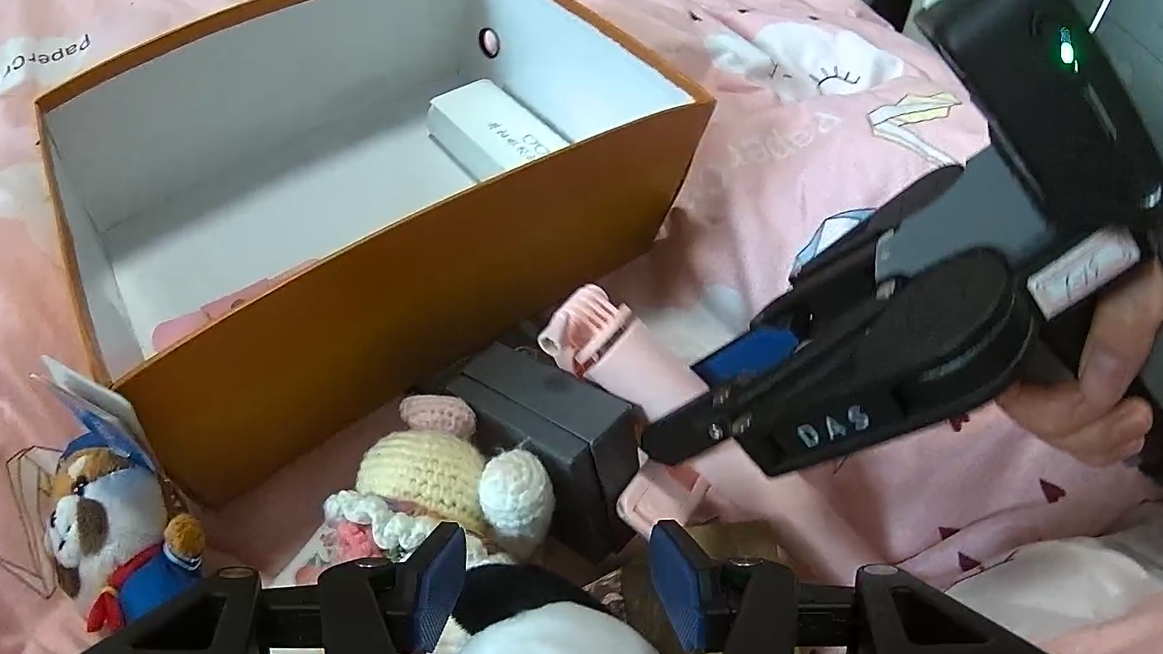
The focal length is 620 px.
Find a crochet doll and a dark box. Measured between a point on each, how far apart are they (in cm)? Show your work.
Crochet doll: at (443, 474), depth: about 21.3 cm
Dark box: at (551, 416), depth: about 22.7 cm
Gap across the image: about 4.3 cm
Depth gap = 22.7 - 21.3 = 1.4 cm
Distance = sqrt(gap across the image^2 + depth gap^2) = sqrt(4.3^2 + 1.4^2) = 4.5 cm
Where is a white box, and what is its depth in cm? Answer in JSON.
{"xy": [497, 130], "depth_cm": 36.1}
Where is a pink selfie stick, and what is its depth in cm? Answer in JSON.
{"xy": [626, 358], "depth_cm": 22.8}
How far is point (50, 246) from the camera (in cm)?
25.1
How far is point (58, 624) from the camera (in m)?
0.171
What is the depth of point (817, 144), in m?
0.324
